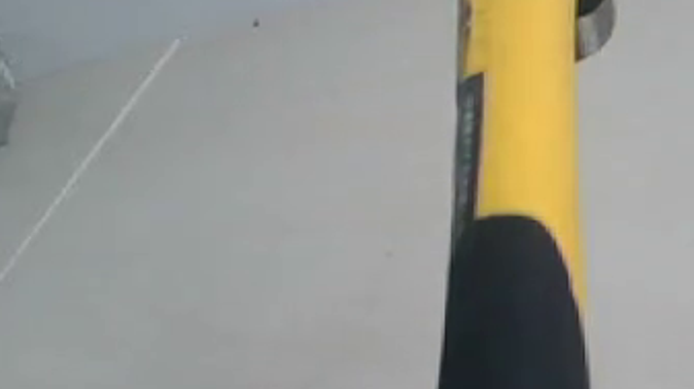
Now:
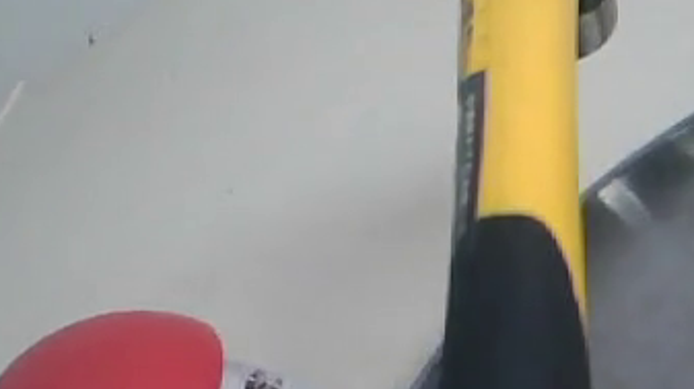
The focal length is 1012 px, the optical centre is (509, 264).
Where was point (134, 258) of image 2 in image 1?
[286, 280]
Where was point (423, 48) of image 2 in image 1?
[588, 176]
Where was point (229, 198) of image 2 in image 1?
[384, 256]
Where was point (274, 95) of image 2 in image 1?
[438, 164]
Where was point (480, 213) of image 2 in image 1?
moved
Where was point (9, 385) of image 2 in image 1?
out of view
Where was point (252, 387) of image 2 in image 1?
out of view
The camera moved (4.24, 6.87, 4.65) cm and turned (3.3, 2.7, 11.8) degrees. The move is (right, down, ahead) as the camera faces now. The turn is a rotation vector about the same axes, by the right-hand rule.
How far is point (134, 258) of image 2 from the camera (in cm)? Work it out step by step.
Same point in image 1: (286, 280)
Lens distortion: small
Without the rotation = (286, 280) rotated by (-3.3, -2.7, -11.8) degrees = (249, 390)
Disparity in y = 390 - 258 = 132 px
Pixels from centre = 390 - 264 = 126 px
Depth = (focal length × move down - pixels from centre × move ahead) / disparity = (1012 × 6.87 - 126 × 4.65) / 132 = (6952.44 - 585.9) / 132 = 6366.54 / 132 = 48.2 cm
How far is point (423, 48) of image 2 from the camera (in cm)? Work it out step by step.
Same point in image 1: (588, 176)
Lens distortion: small
Without the rotation = (588, 176) rotated by (-3.3, -2.7, -11.8) degrees = (527, 225)
Disparity in y = 225 - 48 = 177 px
Pixels from centre = 225 - 264 = -39 px
Depth = (focal length × move down - pixels from centre × move ahead) / disparity = (1012 × 6.87 - (-39) × 4.65) / 177 = (6952.44 - (-181.35)) / 177 = 7133.79 / 177 = 40.3 cm
